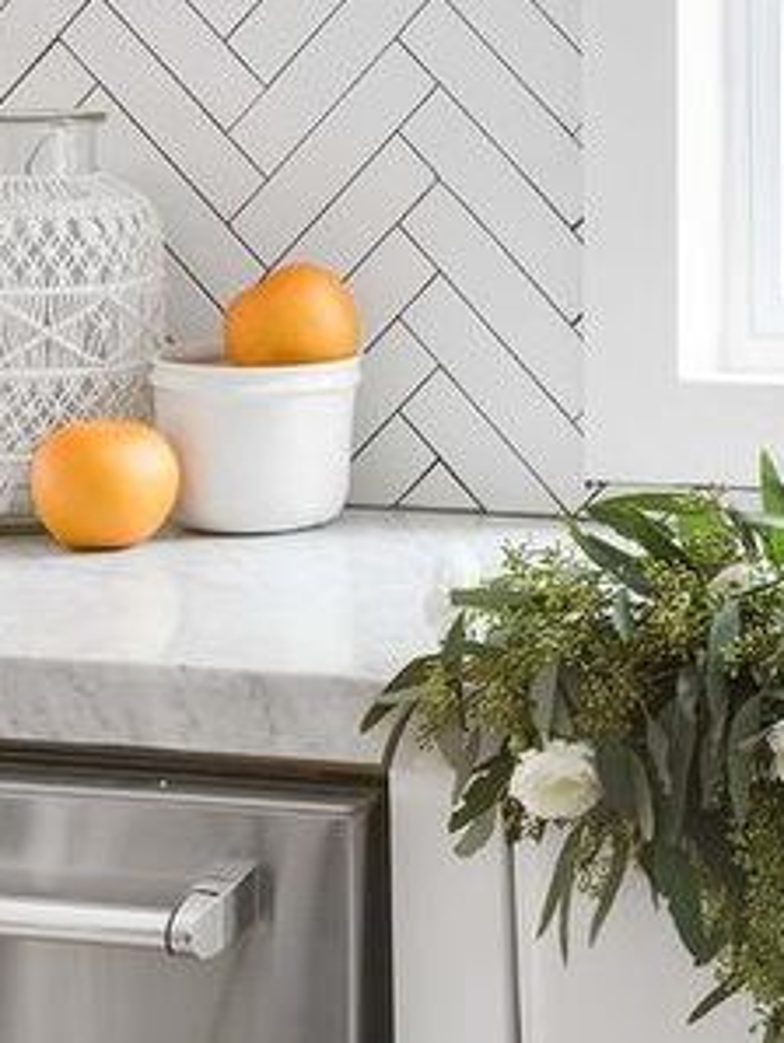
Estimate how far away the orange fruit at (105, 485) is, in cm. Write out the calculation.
Edges: (28, 485), (181, 485)
Actual span ≈ 10.7 cm
Span in pixels = 181 - 28 = 153 px
Focal length ≈ 2950 px
Distance = focal length * actual span / span in pixels = 2950 * 10.7 / 153 = 206.3 cm
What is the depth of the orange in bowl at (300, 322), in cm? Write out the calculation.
Edges: (222, 320), (361, 320)
Actual span ≈ 10.1 cm
Span in pixels = 361 - 222 = 139 px
Distance = focal length * actual span / span in pixels = 2950 * 10.1 / 139 = 214.4 cm
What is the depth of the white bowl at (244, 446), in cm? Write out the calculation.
Edges: (155, 423), (356, 423)
Actual span ≈ 14.7 cm
Span in pixels = 356 - 155 = 201 px
Distance = focal length * actual span / span in pixels = 2950 * 14.7 / 201 = 215.7 cm
